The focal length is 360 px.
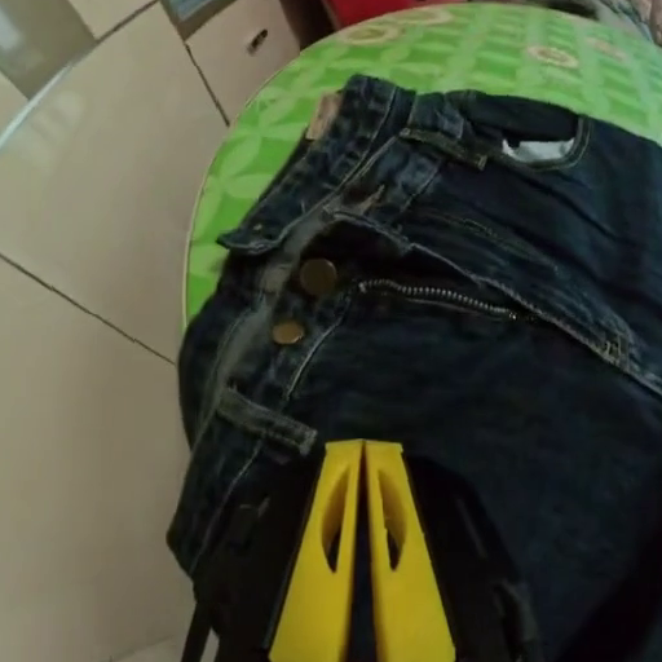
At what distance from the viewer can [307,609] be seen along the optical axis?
5.7cm

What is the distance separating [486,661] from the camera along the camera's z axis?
43 millimetres

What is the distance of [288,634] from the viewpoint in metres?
0.052

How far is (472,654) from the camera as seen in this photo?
0.145 feet
